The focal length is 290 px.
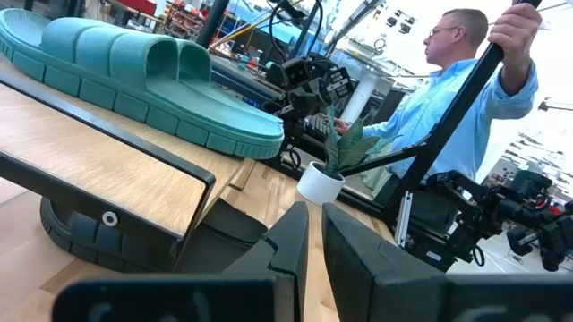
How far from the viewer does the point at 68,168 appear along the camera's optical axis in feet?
0.475

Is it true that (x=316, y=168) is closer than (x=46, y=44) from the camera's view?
No

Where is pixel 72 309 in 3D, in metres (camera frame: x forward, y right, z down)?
(0.035, -0.027, 0.018)

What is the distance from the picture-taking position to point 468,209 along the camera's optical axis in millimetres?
728

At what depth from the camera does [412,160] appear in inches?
30.57

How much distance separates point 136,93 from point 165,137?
0.042m

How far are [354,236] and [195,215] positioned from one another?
9.9 cm

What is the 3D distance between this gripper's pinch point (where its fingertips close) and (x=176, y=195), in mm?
95

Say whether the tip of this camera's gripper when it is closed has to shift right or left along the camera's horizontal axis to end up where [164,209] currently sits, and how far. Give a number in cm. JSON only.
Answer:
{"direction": "left", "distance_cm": 7.5}

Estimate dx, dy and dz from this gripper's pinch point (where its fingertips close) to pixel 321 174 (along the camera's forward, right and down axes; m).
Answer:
(0.562, 0.066, 0.007)

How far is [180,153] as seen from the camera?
0.236m

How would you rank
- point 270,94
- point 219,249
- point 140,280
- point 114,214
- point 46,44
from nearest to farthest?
point 140,280
point 114,214
point 46,44
point 219,249
point 270,94

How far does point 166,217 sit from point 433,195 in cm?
79.1

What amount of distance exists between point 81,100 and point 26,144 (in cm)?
10.5

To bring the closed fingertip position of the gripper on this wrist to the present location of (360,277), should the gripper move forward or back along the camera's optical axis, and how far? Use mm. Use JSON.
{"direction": "back", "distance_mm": 45}

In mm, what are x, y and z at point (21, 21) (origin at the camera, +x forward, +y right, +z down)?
(244, -227, -121)

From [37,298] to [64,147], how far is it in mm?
157

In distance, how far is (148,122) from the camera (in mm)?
249

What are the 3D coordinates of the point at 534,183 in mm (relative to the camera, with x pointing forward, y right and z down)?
(630, 539, 45)

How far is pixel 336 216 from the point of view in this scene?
3.56 inches

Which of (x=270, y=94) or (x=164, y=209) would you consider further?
(x=270, y=94)

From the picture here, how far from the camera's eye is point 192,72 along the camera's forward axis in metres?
0.380

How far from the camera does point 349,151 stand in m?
0.654

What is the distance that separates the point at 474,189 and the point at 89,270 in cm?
78.1

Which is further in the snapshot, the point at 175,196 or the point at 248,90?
the point at 248,90

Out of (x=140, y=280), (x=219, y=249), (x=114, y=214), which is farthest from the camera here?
(x=219, y=249)

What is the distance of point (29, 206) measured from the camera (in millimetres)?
306
